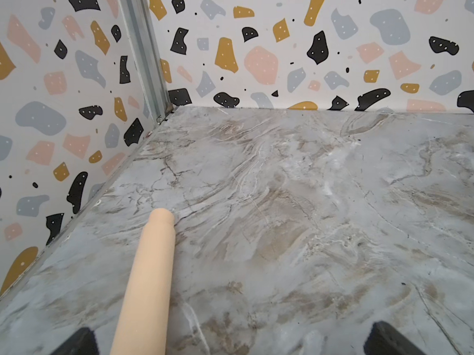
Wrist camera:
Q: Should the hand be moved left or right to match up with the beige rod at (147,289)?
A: left
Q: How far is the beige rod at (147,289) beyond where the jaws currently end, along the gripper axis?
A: approx. 3.5in
